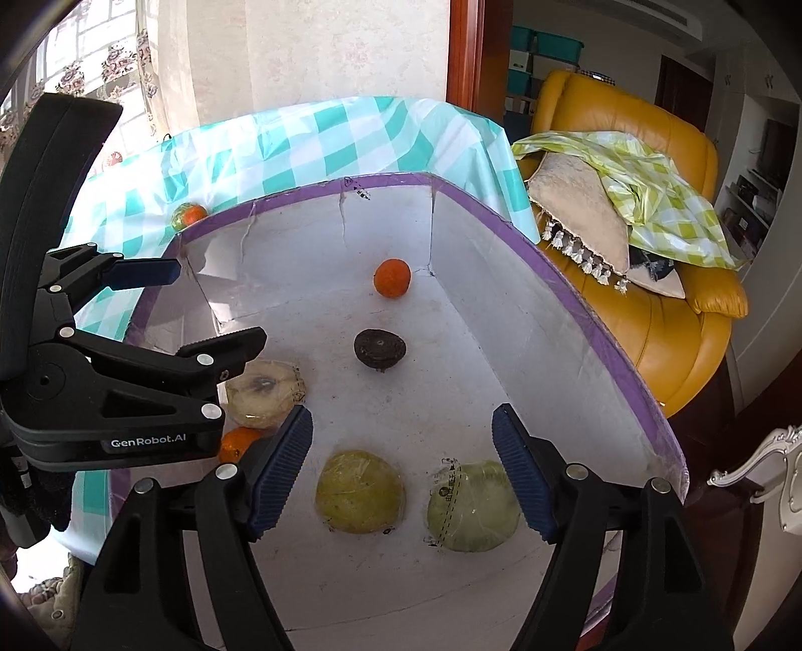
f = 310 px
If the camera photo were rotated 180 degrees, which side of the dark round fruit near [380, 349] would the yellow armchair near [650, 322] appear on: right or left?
left
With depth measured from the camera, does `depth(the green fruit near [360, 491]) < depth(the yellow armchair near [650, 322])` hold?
yes
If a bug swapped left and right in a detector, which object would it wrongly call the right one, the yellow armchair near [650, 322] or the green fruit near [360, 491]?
the green fruit
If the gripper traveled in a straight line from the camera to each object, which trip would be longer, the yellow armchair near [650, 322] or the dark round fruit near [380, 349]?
the yellow armchair
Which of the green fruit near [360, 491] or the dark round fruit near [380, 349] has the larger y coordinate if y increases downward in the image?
the green fruit
